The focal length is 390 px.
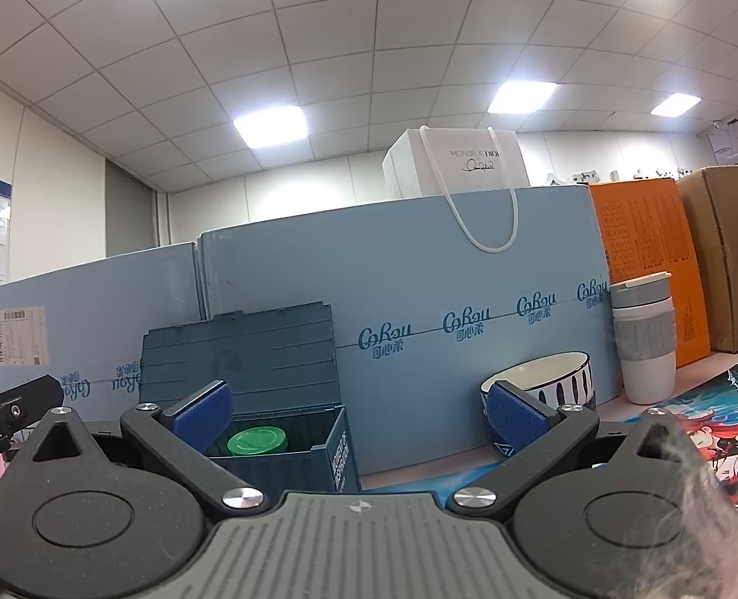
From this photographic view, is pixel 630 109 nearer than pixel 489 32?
No

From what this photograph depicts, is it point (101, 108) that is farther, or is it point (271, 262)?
point (101, 108)

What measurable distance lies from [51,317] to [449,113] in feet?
12.204

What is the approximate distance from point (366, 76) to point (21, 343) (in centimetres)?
288.3

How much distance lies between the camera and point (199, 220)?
4.021 meters

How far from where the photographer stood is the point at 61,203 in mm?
2163

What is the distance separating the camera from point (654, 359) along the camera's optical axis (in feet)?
1.140

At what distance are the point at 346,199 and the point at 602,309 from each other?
3.805 meters

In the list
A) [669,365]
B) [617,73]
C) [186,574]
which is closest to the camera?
[186,574]

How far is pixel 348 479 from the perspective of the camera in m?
0.265

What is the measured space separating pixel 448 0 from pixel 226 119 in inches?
76.70

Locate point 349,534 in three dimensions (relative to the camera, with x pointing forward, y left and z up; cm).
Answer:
(4.9, 0.3, -3.4)

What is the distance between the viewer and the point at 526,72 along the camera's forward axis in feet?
8.961

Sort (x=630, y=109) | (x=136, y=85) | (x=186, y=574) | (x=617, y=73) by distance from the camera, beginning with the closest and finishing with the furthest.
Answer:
(x=186, y=574), (x=136, y=85), (x=617, y=73), (x=630, y=109)

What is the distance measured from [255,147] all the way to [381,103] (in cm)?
127.5

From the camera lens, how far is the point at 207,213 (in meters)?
4.030

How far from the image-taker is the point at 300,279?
37.4 cm

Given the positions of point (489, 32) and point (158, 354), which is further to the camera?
point (489, 32)

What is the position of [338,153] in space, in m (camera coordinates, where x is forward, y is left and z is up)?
(3.987, 0.324, 1.555)

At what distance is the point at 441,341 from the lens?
386 mm

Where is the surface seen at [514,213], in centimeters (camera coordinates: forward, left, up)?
(40.4, -16.0, 9.3)

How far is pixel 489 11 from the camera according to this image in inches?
75.95

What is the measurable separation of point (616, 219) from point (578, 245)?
0.112 metres
